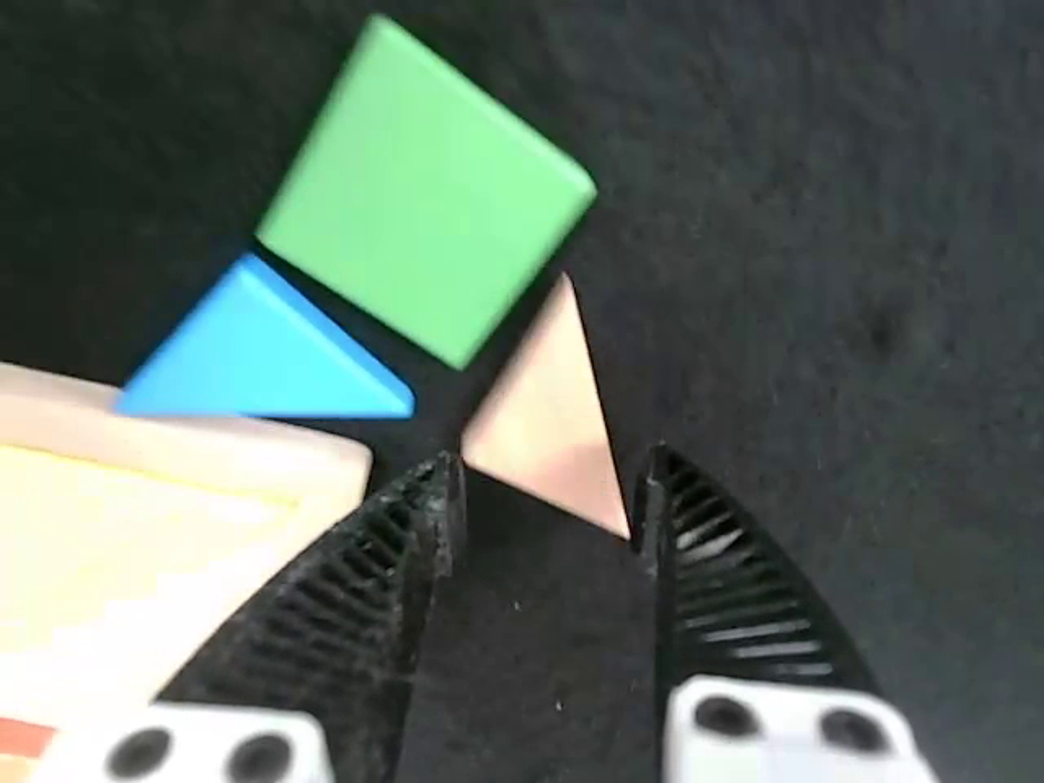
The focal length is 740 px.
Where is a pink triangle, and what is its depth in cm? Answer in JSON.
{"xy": [547, 428], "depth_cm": 14.3}
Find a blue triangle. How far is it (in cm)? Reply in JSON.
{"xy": [261, 351], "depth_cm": 12.6}
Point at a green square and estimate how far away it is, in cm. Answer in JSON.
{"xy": [426, 188], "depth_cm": 11.5}
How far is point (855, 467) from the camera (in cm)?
15.9
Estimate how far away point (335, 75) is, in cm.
11.7
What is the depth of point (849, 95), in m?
0.12
